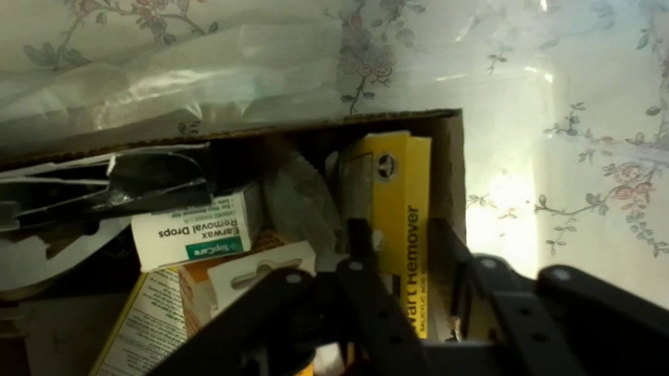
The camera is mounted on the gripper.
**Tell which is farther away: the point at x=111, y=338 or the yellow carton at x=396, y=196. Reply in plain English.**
Comparing the point at x=111, y=338 with the yellow carton at x=396, y=196, the object at greater depth is the point at x=111, y=338.

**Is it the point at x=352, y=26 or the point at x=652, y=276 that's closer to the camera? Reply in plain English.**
When the point at x=352, y=26 and the point at x=652, y=276 are compared by distance to the camera, the closer is the point at x=352, y=26.

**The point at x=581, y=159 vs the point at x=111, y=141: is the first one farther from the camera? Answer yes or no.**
Yes

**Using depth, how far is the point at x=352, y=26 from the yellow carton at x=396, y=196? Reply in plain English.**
The direct distance between the point at x=352, y=26 and the yellow carton at x=396, y=196 works out to 135mm.

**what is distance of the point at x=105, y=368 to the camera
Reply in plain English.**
The point at x=105, y=368 sits 216mm from the camera.

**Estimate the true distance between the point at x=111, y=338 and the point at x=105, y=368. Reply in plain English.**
A string stretched from the point at x=111, y=338 to the point at x=105, y=368 would measure 16mm.

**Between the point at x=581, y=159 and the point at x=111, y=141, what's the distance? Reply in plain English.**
A string stretched from the point at x=581, y=159 to the point at x=111, y=141 would measure 270mm.

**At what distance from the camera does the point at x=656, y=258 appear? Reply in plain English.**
The distance between the camera and the point at x=656, y=258 comes out to 295mm.

